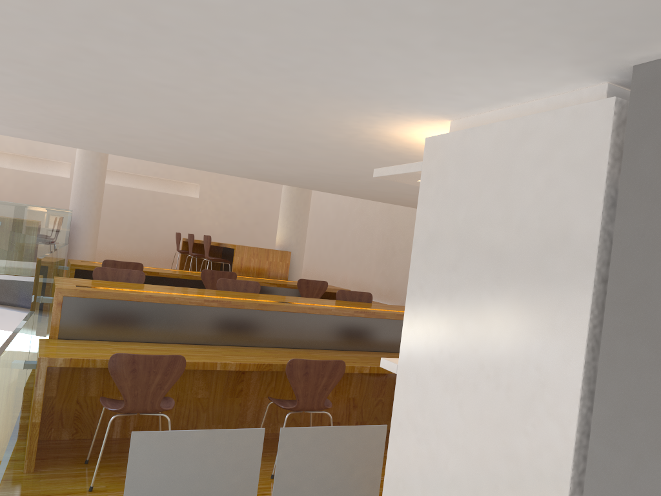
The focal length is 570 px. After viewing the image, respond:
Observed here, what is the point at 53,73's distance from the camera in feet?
3.01

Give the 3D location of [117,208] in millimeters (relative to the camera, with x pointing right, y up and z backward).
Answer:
(-3723, 695, -10019)

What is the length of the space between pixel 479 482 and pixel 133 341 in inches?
131

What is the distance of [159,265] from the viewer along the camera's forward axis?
10379mm

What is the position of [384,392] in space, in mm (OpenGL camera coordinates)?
(424, -1134, -4500)

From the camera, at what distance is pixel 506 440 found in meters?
0.70

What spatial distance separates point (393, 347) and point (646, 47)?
4.15 metres

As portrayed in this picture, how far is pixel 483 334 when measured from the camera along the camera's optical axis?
0.75 m

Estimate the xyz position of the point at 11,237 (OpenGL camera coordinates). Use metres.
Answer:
(-3.38, 0.11, -6.07)

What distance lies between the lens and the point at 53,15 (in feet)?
2.15

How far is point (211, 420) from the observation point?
3.89 metres

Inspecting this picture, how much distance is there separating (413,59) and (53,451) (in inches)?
135

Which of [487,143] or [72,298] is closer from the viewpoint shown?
[487,143]

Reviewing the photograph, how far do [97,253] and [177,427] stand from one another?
22.6ft

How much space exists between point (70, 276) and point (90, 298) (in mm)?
2374

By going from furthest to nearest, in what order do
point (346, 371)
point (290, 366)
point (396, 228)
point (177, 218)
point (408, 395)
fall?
point (177, 218) > point (396, 228) > point (346, 371) > point (290, 366) > point (408, 395)

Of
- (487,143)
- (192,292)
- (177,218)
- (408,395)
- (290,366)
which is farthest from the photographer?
(177,218)

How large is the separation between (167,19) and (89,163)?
813cm

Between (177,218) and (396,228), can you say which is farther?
(177,218)

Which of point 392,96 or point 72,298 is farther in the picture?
point 72,298

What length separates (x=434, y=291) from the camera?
33.7 inches

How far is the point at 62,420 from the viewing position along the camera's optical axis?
11.4 feet

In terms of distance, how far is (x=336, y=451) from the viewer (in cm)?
218
